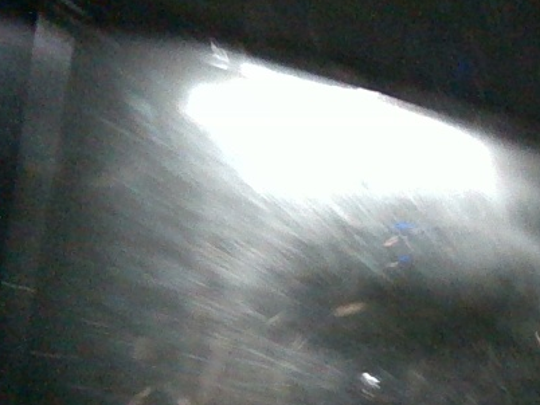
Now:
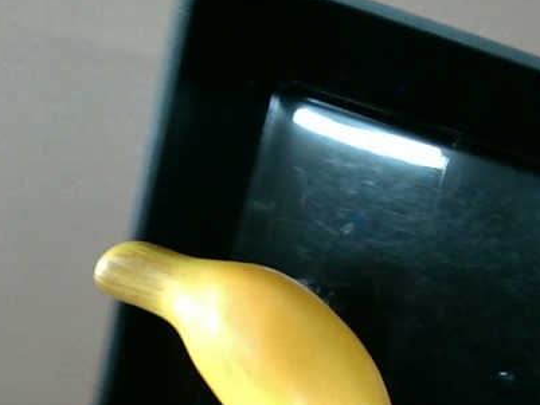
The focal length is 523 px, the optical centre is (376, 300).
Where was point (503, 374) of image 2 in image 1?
[366, 377]
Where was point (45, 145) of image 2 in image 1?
out of view
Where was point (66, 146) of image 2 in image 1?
out of view
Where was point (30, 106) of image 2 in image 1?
out of view
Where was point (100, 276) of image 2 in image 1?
out of view
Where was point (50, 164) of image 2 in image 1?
out of view
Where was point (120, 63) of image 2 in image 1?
out of view
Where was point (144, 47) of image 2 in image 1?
out of view
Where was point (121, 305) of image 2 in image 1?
out of view
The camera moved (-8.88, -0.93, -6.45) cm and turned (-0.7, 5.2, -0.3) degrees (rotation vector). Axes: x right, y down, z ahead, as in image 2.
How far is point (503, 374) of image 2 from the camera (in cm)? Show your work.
In image 1: (366, 377)
Lens distortion: small
Corrected for the turn = (366, 377) rotated by (0.7, -5.2, 0.3) degrees = (318, 371)
Parallax in x = 318 − 503 = -185 px
Pixels from centre = 318 − 376 = -58 px
Depth = (focal length × move right − pixels from centre × move ahead) / parallax = (523 × (-8.88) − (-58) × (-6.45)) / (-185) = (-4644.24 − 374.1) / (-185) = -5018.34 / (-185) = 27.1 cm
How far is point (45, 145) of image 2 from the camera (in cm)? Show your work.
In image 1: out of view, so can't triangulate
Depth ≈ 24.6 cm
